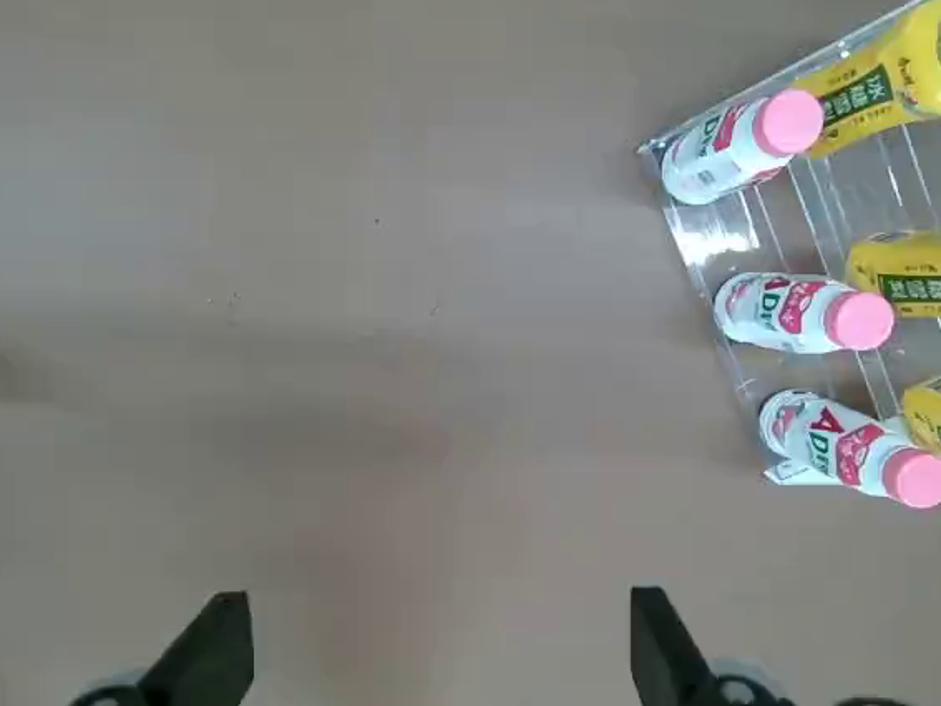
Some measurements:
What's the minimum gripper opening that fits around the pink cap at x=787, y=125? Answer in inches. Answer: about 1.6 in
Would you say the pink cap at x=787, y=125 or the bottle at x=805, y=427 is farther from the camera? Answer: the bottle
